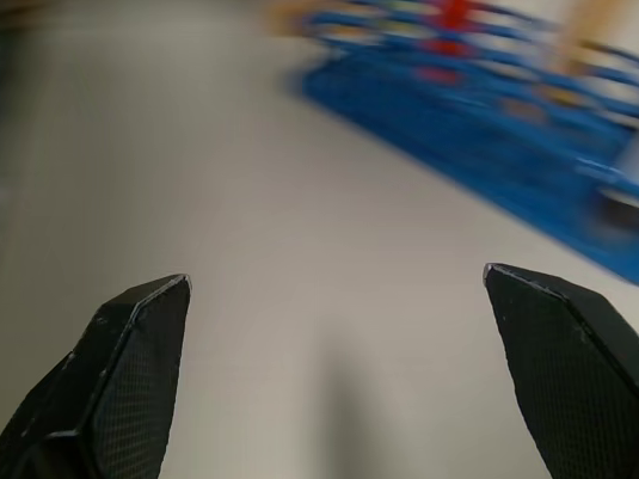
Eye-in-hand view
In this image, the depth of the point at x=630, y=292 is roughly twenty-two centimetres.
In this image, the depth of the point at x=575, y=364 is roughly seven centimetres.
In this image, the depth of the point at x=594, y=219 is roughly twenty-two centimetres.
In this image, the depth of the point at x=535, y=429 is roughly eight centimetres.
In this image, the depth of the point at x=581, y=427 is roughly seven centimetres.
